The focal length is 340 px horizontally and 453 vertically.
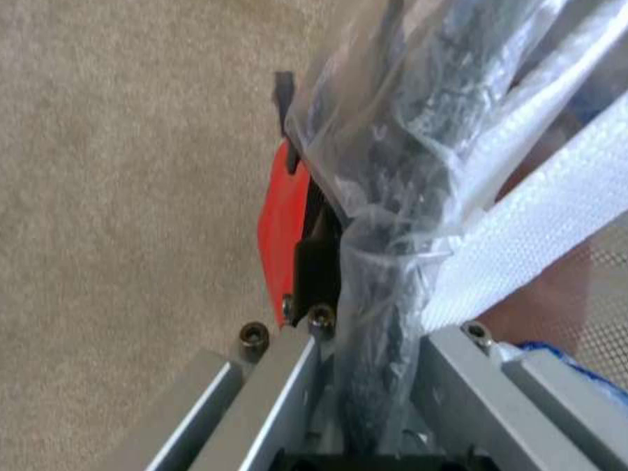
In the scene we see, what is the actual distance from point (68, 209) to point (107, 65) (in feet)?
0.463

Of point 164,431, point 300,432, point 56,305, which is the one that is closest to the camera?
point 164,431

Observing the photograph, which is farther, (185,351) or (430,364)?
(185,351)

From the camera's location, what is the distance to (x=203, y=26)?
1.482ft

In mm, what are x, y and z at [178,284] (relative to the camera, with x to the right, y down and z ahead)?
(-162, 44, 406)

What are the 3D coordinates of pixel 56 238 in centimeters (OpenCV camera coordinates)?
(-28.9, 0.3, 37.3)

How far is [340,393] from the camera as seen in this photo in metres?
0.094

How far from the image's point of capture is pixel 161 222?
1.338 ft

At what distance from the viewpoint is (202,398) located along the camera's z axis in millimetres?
74

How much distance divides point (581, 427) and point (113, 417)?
0.426m

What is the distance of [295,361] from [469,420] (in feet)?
0.132

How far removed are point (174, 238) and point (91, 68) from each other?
0.613 feet

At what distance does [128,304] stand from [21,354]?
0.354 feet

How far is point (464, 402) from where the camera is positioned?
0.077 meters

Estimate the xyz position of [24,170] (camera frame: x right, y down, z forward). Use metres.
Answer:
(-0.327, -0.055, 0.374)

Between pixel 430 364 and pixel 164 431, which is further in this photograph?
pixel 430 364

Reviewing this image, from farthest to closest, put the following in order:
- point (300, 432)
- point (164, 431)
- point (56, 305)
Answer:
point (56, 305) → point (300, 432) → point (164, 431)

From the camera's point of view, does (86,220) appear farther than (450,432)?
Yes

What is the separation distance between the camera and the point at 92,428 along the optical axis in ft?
1.193

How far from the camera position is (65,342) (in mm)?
364

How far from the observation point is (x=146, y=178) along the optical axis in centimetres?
40.9

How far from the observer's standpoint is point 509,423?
6.6 cm

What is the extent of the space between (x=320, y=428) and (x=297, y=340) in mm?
21
